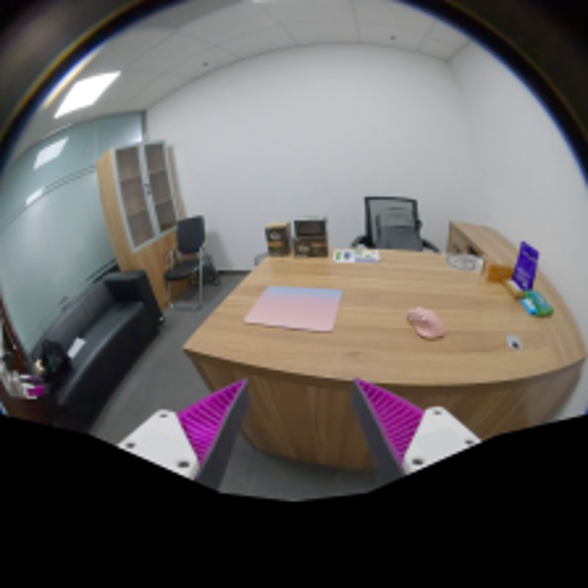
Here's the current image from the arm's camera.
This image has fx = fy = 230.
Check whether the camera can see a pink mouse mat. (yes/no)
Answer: Yes.
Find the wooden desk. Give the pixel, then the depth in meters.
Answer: x=342, y=345, 0.53 m
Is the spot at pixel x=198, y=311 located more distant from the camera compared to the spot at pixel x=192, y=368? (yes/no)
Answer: Yes.
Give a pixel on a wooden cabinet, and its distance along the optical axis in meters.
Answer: x=145, y=198, 1.82 m
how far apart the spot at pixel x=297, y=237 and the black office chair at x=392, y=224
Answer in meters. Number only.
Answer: 0.86
